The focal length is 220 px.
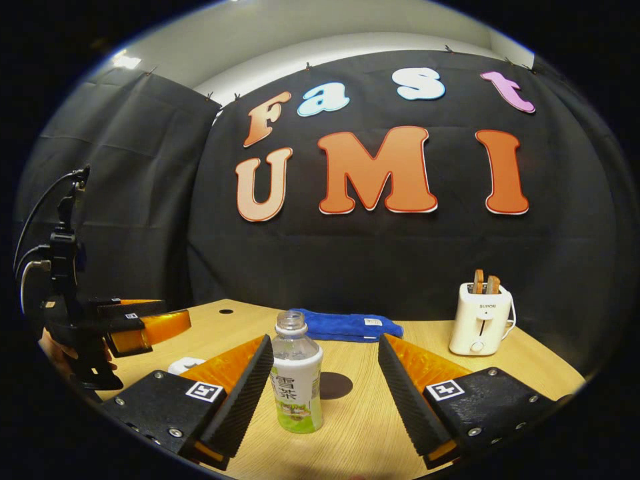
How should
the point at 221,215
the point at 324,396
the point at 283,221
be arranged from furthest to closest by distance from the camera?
the point at 221,215, the point at 283,221, the point at 324,396

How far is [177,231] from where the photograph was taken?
0.93m

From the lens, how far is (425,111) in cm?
50.0

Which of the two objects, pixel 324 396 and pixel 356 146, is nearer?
pixel 324 396

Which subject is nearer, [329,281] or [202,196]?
[329,281]

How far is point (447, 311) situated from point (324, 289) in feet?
1.25

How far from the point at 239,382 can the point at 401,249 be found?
1.757 ft

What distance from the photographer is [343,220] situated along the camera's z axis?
616 mm

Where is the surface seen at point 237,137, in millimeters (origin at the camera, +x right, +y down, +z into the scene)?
(-427, -605, 938)

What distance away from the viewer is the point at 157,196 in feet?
2.64

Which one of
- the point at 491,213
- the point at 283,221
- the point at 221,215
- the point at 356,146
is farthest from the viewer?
the point at 221,215

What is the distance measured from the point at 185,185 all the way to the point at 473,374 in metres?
1.30

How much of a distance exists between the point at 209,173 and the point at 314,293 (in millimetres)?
896

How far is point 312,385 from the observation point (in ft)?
0.55

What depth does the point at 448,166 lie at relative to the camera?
47.0 centimetres

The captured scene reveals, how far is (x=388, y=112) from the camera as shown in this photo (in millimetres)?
562

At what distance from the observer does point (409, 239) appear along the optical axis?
53.1 cm

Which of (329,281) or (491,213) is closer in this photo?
(491,213)

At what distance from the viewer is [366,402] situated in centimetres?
23.2

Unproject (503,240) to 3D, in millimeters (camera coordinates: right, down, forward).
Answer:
(471, -4, 403)

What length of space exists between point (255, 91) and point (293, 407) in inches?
61.12

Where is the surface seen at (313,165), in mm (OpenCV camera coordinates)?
(-24, -284, 676)

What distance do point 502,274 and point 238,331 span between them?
2.429 feet
